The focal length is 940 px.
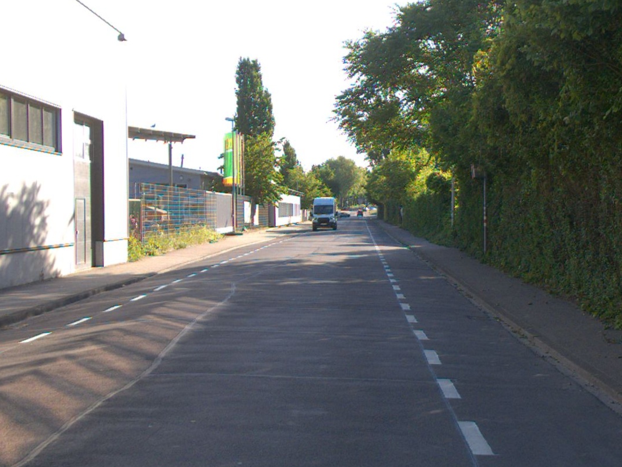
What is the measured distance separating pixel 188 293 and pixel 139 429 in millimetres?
10823

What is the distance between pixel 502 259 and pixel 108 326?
15220 mm

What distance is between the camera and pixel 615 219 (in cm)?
1425

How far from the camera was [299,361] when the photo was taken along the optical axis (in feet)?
30.2

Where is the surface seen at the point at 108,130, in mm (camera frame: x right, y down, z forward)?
(-6287, -3053, 29769)

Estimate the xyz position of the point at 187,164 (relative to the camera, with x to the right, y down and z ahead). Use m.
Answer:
(-9.89, -5.23, 76.42)

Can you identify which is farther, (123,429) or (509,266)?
(509,266)

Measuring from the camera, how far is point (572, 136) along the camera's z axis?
14069mm

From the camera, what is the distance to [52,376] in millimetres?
8886

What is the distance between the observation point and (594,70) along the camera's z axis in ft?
35.8

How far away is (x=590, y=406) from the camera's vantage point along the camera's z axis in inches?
288

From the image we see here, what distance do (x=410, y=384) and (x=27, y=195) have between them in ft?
53.6

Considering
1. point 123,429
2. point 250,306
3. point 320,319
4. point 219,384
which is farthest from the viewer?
point 250,306

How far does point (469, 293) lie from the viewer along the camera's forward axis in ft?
57.5

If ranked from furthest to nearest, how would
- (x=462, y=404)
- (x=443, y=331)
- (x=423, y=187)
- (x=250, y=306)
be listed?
(x=423, y=187) → (x=250, y=306) → (x=443, y=331) → (x=462, y=404)

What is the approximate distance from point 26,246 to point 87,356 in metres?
13.4

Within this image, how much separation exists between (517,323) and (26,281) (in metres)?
12.8

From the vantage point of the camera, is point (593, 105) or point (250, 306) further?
point (250, 306)

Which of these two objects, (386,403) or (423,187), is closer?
(386,403)

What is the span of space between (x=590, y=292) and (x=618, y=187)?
232 cm

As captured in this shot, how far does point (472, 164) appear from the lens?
2972cm

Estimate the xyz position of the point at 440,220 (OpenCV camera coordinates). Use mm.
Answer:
(6827, -628, 49225)

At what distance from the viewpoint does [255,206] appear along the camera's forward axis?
245ft
